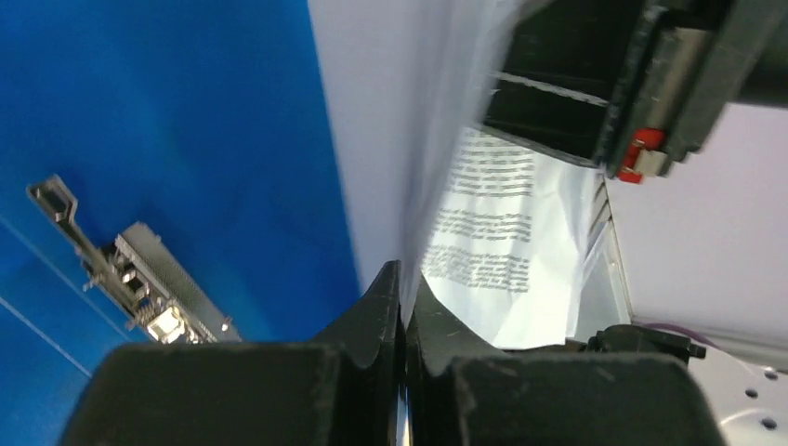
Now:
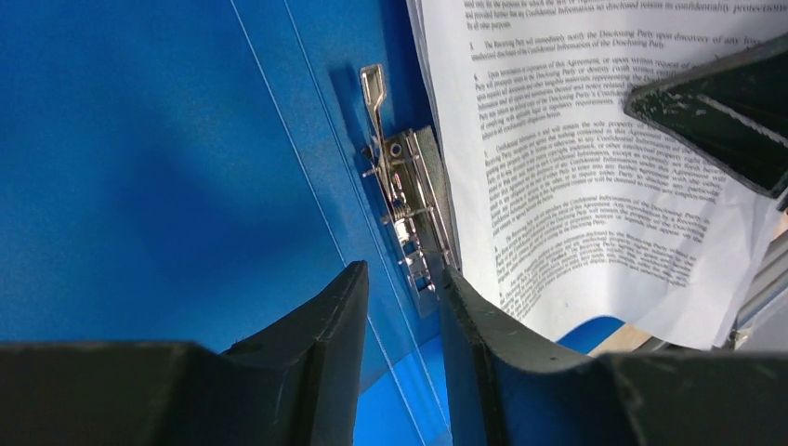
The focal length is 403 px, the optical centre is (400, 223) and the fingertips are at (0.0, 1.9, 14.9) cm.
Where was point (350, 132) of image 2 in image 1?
[48, 253]
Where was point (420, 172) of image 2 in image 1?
[142, 268]
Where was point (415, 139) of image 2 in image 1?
[123, 240]
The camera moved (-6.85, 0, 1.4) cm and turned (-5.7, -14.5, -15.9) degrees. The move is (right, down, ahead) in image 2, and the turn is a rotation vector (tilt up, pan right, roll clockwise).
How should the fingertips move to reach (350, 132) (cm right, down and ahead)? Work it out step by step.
Match in image 1: (48, 253)
Lens distortion: small
With the camera's turn undone = (48, 253) rotated by (5.7, 14.5, 15.9) degrees = (204, 141)
Parallax in x = 204 - 350 = -146 px
Pixels from centre = 204 - 400 = -196 px
Depth = (focal length * move right - pixels from centre * move ahead) / parallax = (403 * (-6.85) - (-196) * 1.4) / (-146) = (-2760.55 - (-274.4)) / (-146) = -2486.15 / (-146) = 17.0 cm
Right of the camera = (x - centre x) * depth / focal length = (350 - 400) * 17.0 / 403 = -2.1 cm
Down from the camera = (y - centre y) * depth / focal length = (132 - 223) * 17.0 / 403 = -3.8 cm
From the fingertips = (right, down, depth) - fingertips = (-2.1, -3.8, 17.0) - (0.0, 1.9, 14.9) = (-2.1, -5.7, 2.1) cm
Between the fingers? no
